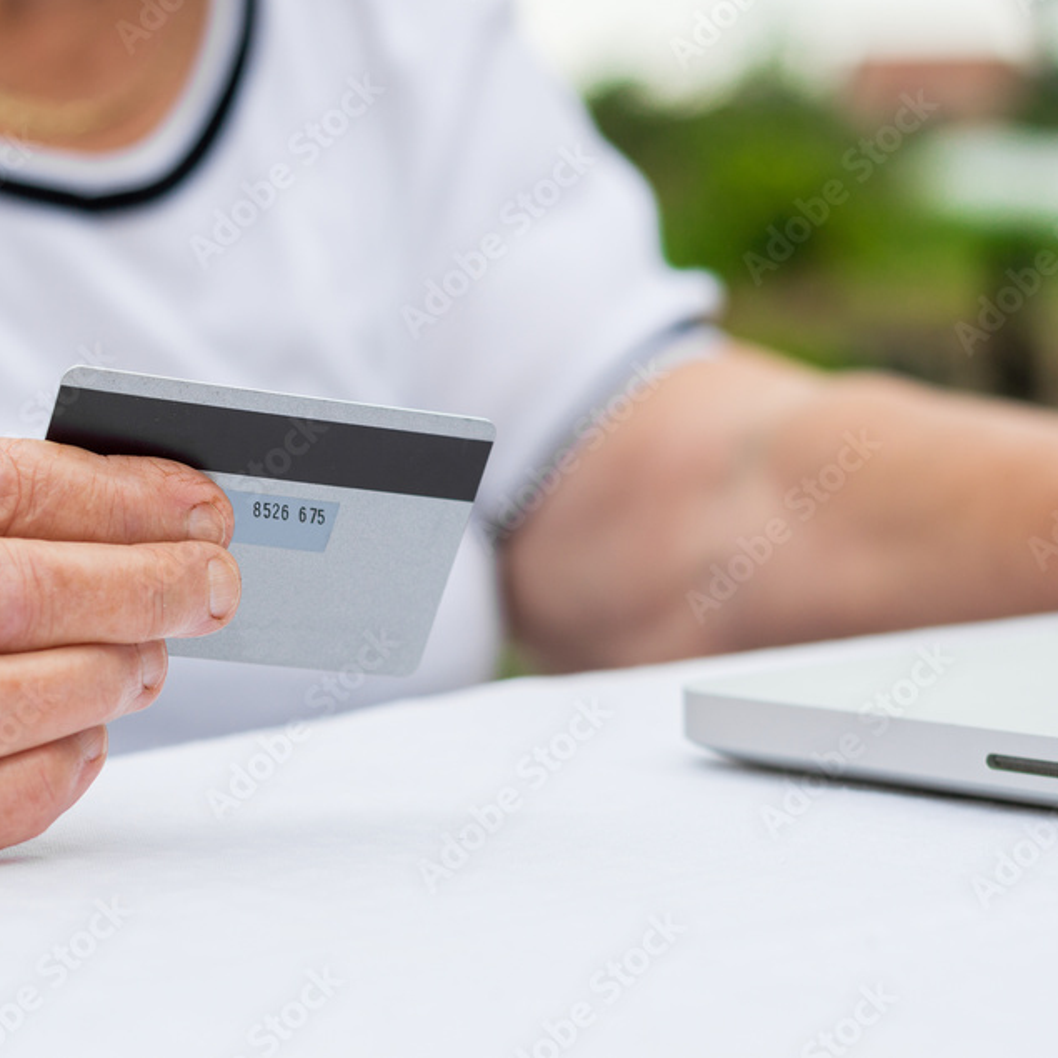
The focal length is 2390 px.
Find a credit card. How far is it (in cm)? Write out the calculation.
Pixel: (305, 509)
Endpoints: (65, 375), (445, 585)
Apparent size = √((445 − 65)² + (585 − 375)²) = 434 px
True size ≈ 8.8 cm
Depth = focal length × true size / apparent size = 2390 × 8.8 / 434 = 48.5 cm
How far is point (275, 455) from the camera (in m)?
0.475
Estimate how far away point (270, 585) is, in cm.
49.2
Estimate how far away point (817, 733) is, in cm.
52.6
